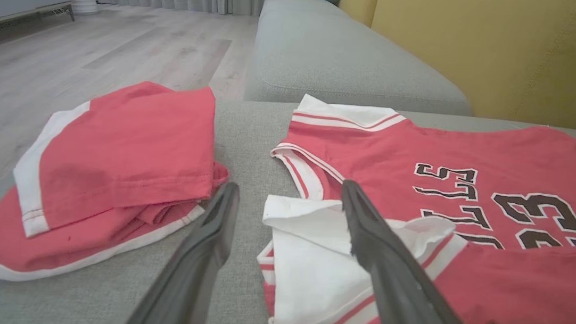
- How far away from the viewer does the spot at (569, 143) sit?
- Approx. 12.4 inches.
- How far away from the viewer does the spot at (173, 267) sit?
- Approx. 2.7 inches.
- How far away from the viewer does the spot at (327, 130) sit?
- Approx. 12.3 inches.
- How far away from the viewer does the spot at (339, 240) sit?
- Approx. 6.9 inches.
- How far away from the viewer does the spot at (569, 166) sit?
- Approx. 11.5 inches.
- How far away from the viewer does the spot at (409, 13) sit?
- Approx. 42.1 inches.
